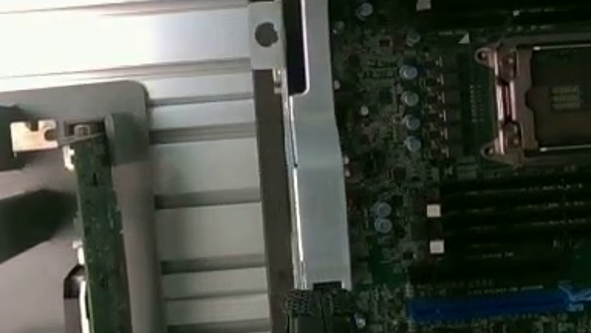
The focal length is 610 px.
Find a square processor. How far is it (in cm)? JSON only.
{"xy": [565, 87], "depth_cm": 35.2}
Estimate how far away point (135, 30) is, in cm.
37.1
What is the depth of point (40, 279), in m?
0.360
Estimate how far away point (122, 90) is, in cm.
36.7
